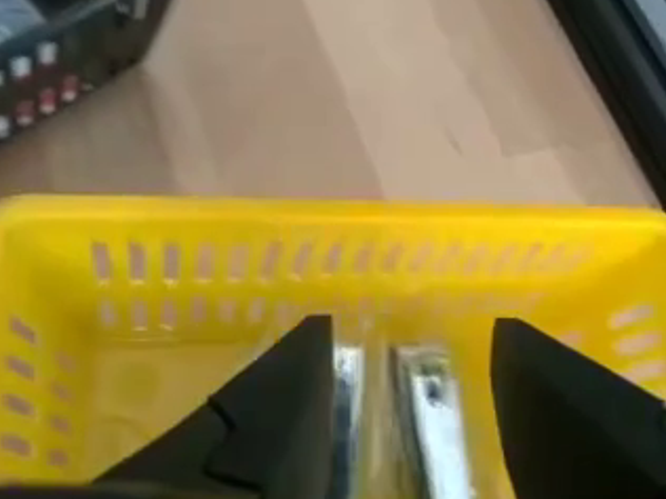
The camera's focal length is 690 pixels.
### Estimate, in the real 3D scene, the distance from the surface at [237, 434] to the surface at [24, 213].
0.078 meters

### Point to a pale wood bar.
I can't answer that: there isn't a pale wood bar in the photo.

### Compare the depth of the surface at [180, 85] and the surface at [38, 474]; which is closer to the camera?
the surface at [38, 474]

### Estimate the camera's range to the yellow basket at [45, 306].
0.140 meters

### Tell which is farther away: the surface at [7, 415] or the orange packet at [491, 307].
No orange packet in view, so I can't say.

